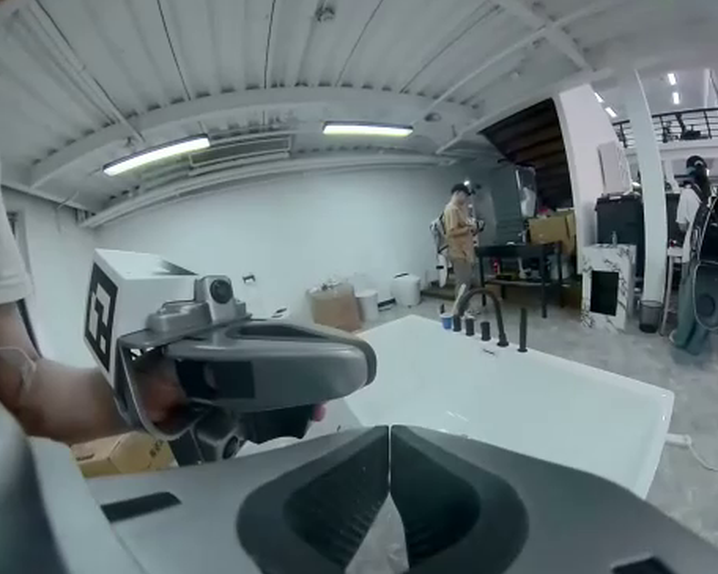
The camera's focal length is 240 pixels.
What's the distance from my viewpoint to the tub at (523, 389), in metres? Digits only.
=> 0.746
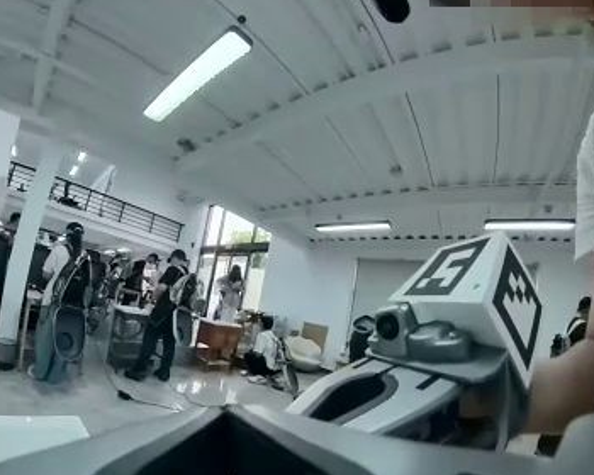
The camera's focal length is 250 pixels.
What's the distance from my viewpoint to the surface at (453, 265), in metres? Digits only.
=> 0.167
